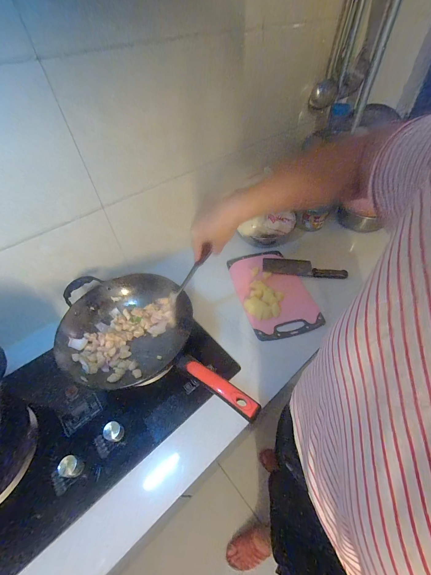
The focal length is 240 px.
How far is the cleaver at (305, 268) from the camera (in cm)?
84.6
